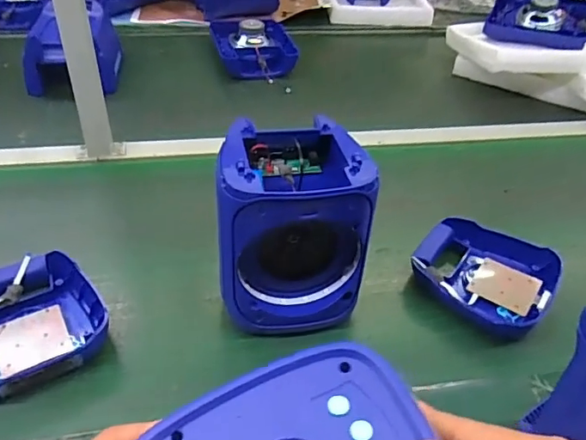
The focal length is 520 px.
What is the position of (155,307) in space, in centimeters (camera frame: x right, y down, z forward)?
(-28.5, 18.1, 107.2)

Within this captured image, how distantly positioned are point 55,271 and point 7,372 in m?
0.144

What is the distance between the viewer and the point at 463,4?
1611 millimetres

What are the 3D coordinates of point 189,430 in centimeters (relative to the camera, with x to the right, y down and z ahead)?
(-5.6, 11.4, 27.9)

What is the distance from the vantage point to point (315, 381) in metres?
0.294

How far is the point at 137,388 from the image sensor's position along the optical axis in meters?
1.058

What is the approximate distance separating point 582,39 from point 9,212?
48.82 inches

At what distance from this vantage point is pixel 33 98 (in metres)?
1.087

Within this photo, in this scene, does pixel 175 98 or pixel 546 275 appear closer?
pixel 546 275

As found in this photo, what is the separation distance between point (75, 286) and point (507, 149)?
734mm

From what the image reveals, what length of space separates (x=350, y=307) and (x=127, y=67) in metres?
1.006

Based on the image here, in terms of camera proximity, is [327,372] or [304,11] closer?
[327,372]

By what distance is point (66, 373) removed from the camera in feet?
1.895

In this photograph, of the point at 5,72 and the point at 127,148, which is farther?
the point at 5,72

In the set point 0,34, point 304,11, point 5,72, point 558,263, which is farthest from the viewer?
point 304,11

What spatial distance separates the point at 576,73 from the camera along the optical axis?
1.099 m

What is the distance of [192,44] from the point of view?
128.9 cm

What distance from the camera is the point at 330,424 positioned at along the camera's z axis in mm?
275

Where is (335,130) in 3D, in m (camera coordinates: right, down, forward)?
(0.051, -0.109, 0.623)

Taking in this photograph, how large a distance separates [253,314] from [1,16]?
1.167 m

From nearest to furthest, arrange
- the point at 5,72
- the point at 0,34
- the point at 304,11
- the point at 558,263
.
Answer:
the point at 558,263 < the point at 5,72 < the point at 0,34 < the point at 304,11

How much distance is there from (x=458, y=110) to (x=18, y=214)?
3.238 ft

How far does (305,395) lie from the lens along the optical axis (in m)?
0.288
